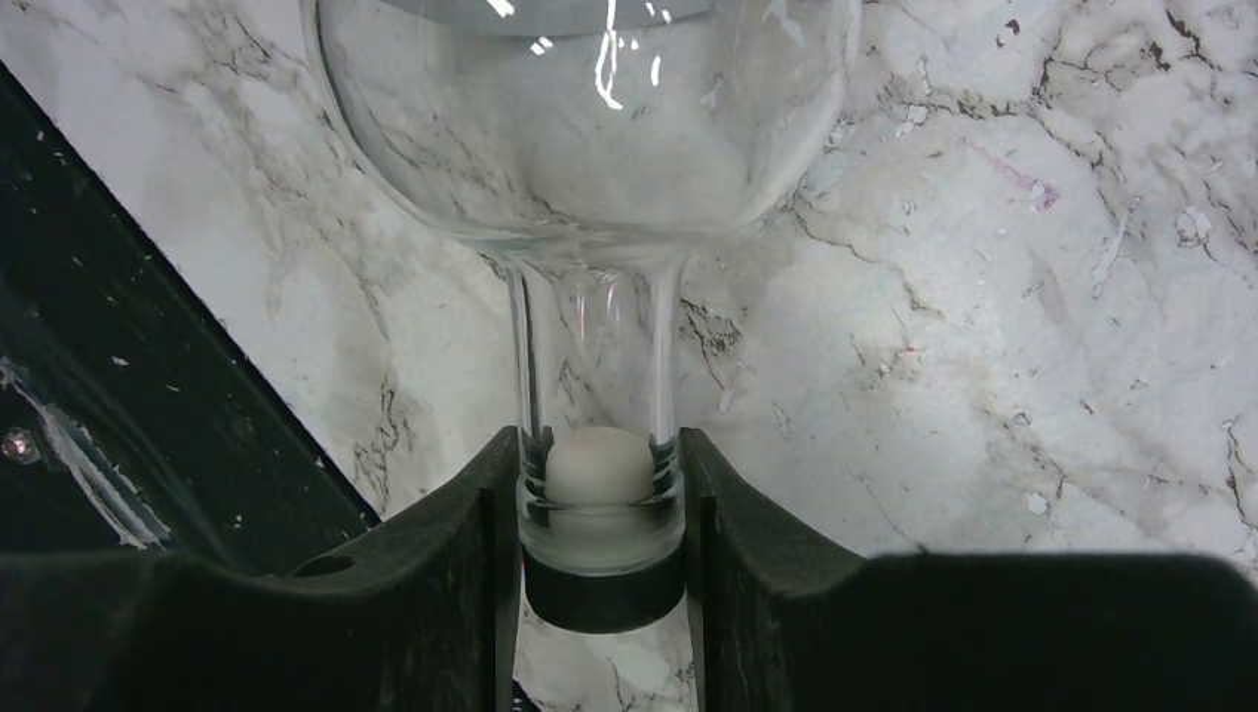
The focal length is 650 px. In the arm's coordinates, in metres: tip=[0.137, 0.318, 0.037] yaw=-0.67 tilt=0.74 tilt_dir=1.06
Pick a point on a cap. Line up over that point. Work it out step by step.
Cap: at (601, 580)
Where the gripper would land: (610, 441)
Error right in the image ≈ 0.005 m
Error up in the image ≈ -0.015 m
Image right, in the arm's axes = (cos(yaw), sin(yaw)) = (cos(-0.67), sin(-0.67)) = (0.784, -0.621)
Image up, in the arm's axes = (-sin(yaw), cos(yaw)) = (0.621, 0.784)
Move = error right * image right + error up * image up = 0.005 * (0.784, -0.621) + (-0.015) * (0.621, 0.784) = (-0.005, -0.015) m
Goal = tip + move = (0.137, 0.318) + (-0.005, -0.015) = (0.132, 0.303) m
Distance to move = sqrt((-0.005)^2 + (-0.015)^2) = 0.016 m
Lined up already (within 0.02 m)? 0.016 < 0.02, so yes
